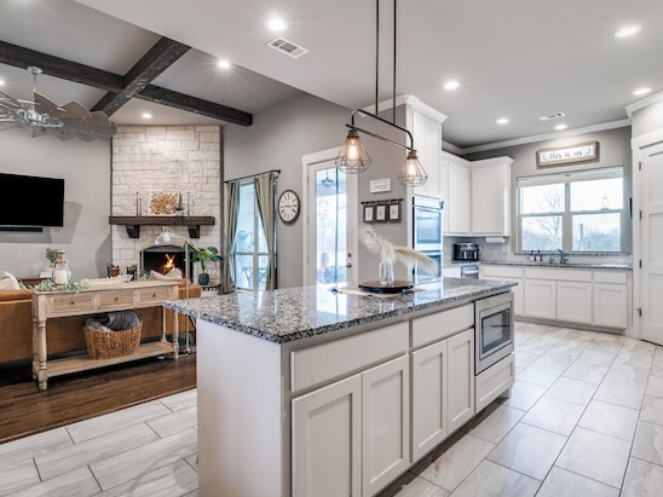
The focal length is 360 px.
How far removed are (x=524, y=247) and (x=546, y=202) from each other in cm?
75

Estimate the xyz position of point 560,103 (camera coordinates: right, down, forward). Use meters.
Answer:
(2.62, -1.66, 4.18)

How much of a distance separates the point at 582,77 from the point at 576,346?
2832 mm

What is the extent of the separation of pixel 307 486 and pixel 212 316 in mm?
727

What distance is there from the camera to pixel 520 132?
17.5ft

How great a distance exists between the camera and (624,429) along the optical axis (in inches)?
90.9

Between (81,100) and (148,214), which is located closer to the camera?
(81,100)

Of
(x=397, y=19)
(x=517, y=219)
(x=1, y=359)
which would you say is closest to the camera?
(x=397, y=19)

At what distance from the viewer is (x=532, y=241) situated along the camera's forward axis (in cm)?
572

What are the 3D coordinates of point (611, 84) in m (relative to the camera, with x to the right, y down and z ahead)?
(2.82, -1.66, 3.68)

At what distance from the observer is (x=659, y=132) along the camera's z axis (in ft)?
13.1

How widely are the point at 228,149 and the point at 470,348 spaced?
521 cm

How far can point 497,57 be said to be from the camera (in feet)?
10.2

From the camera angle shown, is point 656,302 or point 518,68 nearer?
point 518,68

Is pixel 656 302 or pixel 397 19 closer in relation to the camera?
pixel 397 19

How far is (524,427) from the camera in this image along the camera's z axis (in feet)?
7.70

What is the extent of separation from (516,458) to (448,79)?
10.4 ft

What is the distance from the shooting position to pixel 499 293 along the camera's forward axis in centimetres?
256

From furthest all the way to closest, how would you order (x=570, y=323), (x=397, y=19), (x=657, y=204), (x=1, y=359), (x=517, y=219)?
(x=517, y=219) > (x=570, y=323) > (x=657, y=204) > (x=1, y=359) > (x=397, y=19)

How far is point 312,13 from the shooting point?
2.49 metres

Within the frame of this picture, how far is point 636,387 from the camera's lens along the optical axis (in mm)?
2965

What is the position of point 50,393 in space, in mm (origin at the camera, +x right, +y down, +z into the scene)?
(-2209, 1138, 2854)

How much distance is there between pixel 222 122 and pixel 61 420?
16.1 feet
